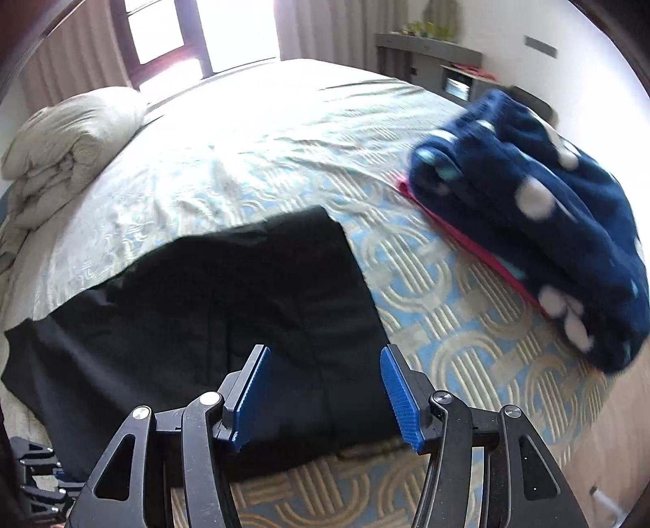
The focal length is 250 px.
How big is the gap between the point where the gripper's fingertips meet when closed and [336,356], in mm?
44

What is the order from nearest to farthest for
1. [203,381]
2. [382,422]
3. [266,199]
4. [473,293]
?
[382,422]
[203,381]
[473,293]
[266,199]

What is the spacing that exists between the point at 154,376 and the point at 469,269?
0.992 ft

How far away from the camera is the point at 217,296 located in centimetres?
20.0

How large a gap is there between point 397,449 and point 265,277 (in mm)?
166

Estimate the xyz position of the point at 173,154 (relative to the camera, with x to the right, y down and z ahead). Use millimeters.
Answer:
(-362, -305, 458)

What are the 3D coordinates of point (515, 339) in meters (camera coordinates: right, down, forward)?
(0.164, 0.049, 0.165)

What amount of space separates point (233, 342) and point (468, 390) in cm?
18.3

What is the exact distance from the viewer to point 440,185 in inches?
7.89

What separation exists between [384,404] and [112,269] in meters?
0.390

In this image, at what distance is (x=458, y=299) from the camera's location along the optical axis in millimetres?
197

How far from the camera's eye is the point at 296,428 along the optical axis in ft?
0.468

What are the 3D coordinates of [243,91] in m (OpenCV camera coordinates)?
(-0.324, -0.761, 0.740)

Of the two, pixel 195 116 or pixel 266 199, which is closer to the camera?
pixel 266 199

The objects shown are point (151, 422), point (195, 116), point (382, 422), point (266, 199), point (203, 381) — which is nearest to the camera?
point (151, 422)

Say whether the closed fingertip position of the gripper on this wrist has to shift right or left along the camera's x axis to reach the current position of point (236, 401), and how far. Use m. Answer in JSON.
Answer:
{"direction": "left", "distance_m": 0.031}

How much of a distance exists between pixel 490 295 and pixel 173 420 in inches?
9.61

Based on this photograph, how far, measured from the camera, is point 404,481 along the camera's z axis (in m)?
0.123

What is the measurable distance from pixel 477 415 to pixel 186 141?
72.3cm

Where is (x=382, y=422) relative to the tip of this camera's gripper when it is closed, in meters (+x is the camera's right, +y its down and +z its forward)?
(0.036, 0.054, 0.013)

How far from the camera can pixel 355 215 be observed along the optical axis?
0.266 metres

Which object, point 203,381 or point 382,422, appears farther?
point 203,381

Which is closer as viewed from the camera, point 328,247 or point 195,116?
point 328,247

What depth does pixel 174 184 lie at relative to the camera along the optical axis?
368mm

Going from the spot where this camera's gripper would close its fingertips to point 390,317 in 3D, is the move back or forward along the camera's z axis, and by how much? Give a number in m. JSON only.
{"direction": "forward", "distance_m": 0.067}

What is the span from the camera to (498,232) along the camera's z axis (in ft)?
0.582

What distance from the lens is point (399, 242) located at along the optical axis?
23.8 centimetres
